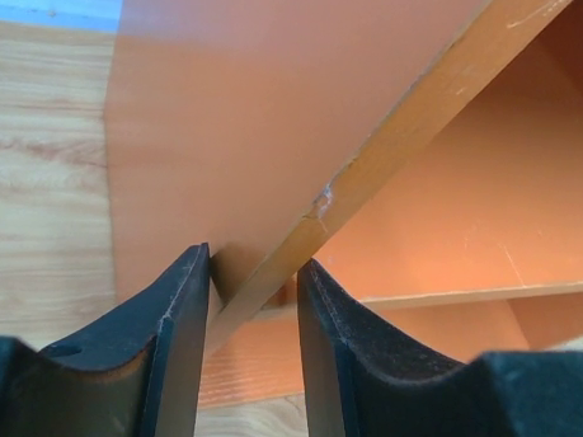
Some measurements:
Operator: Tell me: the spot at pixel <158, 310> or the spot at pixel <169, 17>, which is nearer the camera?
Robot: The spot at pixel <158, 310> sits closer.
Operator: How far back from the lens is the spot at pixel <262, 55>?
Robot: It's about 0.125 metres away.
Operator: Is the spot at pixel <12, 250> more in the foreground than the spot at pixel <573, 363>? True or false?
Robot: false
